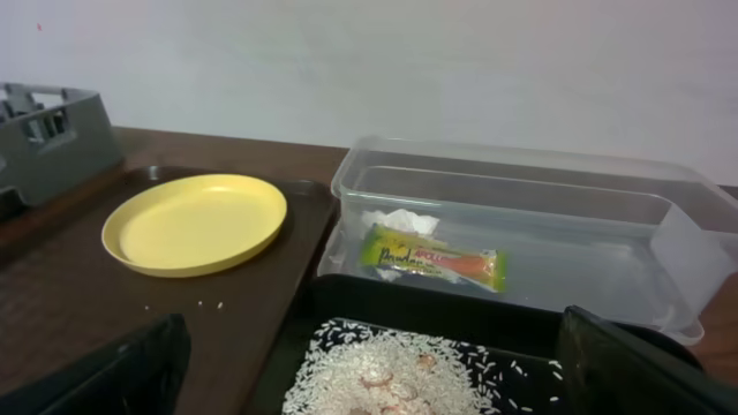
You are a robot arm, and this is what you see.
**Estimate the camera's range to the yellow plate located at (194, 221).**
I'd say 16.5 inches.

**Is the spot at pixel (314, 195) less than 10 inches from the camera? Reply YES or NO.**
NO.

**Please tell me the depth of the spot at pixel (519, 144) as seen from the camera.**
Close to 22.4 inches.

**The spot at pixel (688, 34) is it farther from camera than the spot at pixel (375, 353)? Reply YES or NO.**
YES.

